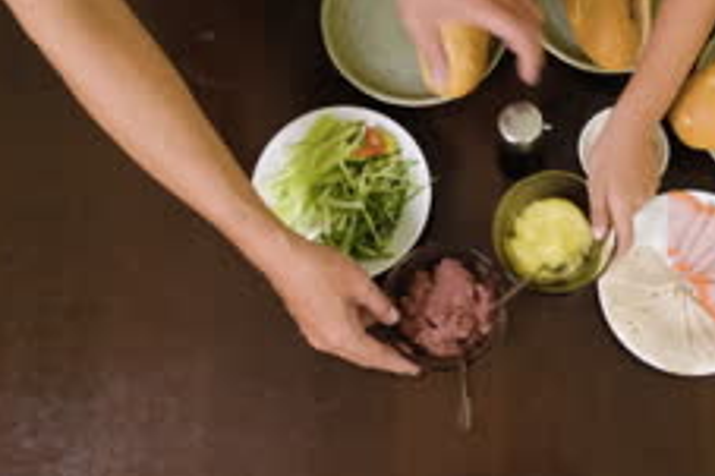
width of the white bowl with salad near (348, 184) in scene (feet): 0.6
camera depth of the bowl of raw meat near (445, 307) (feet): 4.1
the bowl of raw meat near (445, 307) est. width (feet): 0.4
